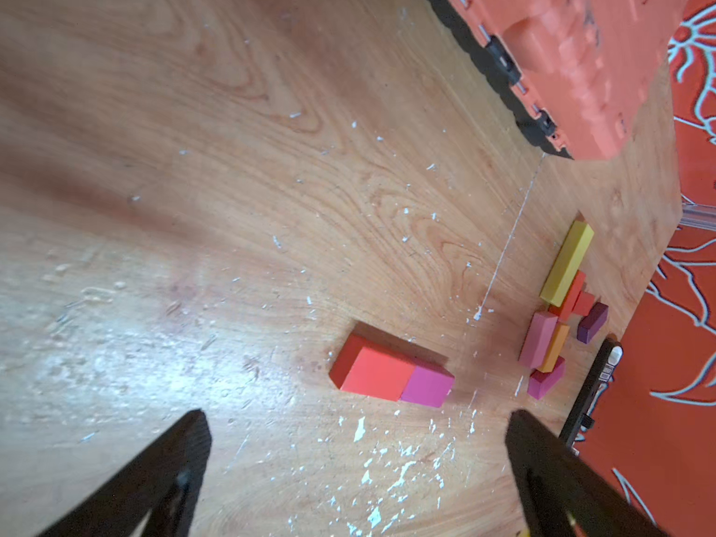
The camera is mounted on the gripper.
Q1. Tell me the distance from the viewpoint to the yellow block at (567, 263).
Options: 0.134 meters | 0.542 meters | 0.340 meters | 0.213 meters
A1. 0.340 meters

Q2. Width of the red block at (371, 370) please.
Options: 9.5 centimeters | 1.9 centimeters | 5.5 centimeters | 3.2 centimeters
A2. 3.2 centimeters

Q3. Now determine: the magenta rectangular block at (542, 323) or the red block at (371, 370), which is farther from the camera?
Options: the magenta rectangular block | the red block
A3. the magenta rectangular block

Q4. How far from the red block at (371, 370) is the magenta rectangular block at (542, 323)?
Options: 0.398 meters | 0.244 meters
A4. 0.244 meters

